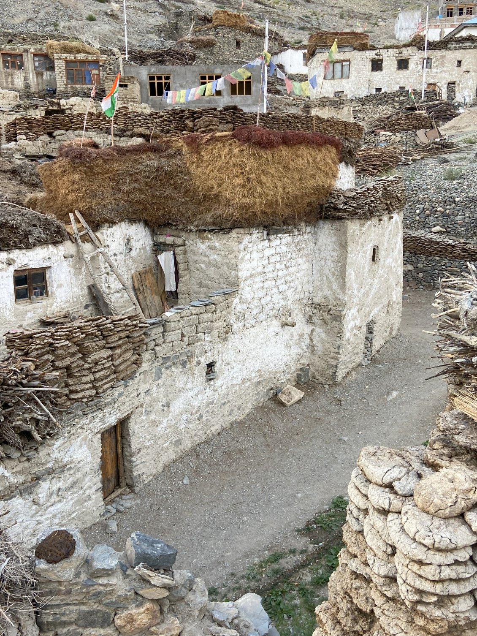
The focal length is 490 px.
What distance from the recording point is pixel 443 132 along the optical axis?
1168 inches

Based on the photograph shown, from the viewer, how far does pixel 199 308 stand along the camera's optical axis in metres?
9.36

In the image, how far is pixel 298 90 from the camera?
40.9ft

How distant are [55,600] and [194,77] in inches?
768

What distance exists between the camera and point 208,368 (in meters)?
9.95

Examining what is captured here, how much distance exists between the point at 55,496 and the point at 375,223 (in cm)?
1000

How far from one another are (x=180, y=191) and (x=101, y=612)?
313 inches

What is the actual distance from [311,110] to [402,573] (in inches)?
1083

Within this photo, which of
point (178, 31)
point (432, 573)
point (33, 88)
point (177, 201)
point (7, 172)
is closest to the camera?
point (432, 573)

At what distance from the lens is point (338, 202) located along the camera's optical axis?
1168 centimetres

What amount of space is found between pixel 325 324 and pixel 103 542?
7.24m

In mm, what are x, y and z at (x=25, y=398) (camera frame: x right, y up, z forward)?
(-2772, -1052, 6422)

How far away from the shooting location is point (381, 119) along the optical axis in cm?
3148

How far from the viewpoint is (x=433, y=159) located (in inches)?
1014

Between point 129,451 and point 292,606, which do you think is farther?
point 129,451

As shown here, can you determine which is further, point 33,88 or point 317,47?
point 317,47

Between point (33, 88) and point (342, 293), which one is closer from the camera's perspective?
point (342, 293)

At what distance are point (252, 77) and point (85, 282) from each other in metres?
14.2

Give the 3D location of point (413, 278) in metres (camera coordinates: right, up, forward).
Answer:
(7.35, 1.68, 20.73)

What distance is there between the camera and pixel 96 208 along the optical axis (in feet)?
33.2

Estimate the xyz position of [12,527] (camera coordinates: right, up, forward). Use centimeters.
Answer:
(-298, -277, 651)

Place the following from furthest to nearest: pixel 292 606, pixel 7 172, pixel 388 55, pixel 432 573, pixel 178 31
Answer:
pixel 178 31 → pixel 388 55 → pixel 7 172 → pixel 292 606 → pixel 432 573

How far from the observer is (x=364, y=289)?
13016 millimetres
